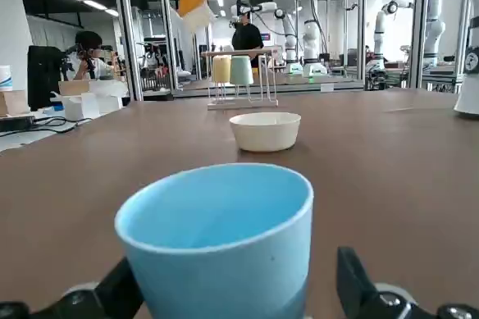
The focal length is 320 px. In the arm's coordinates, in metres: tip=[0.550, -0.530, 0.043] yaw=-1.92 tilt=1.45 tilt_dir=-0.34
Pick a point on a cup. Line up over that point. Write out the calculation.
Cup: pixel (216, 249)
Spot straight below the gripper: (246, 251)
Gap right in the picture ≈ -0.003 m
Gap up in the picture ≈ -0.052 m
Picture right, in the arm's axes = (cos(yaw), sin(yaw)) = (cos(-1.92), sin(-1.92)) = (-0.342, -0.940)
Picture up, in the arm's axes = (-sin(yaw), cos(yaw)) = (0.940, -0.342)
Move = gap right × picture right + gap up × picture up = -0.003 × (-0.342, -0.940) + (-0.052) × (0.940, -0.342) = (-0.048, 0.021) m
Target = tip + move = (0.550, -0.530) + (-0.048, 0.021) = (0.502, -0.509) m
Length of the move = √((-0.048)² + 0.021²) = 0.052 m
Lined up to begin with (within 0.02 m)? 0.052 ≥ 0.02, so no
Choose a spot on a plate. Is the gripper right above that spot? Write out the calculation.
Plate: pixel (263, 129)
Spot straight below the gripper: (246, 251)
Gap right in the picture ≈ 0.004 m
Gap up in the picture ≈ 0.334 m
Picture right, in the arm's axes = (cos(yaw), sin(yaw)) = (cos(-1.92), sin(-1.92)) = (-0.342, -0.940)
Picture up, in the arm's axes = (-sin(yaw), cos(yaw)) = (0.940, -0.342)
Move = gap right × picture right + gap up × picture up = 0.004 × (-0.342, -0.940) + 0.334 × (0.940, -0.342) = (0.313, -0.118) m
Target = tip + move = (0.550, -0.530) + (0.313, -0.118) = (0.863, -0.648) m
Length of the move = √(0.313² + (-0.118)²) = 0.335 m
Lined up (within 0.02 m)? 0.335 ≥ 0.02, so no
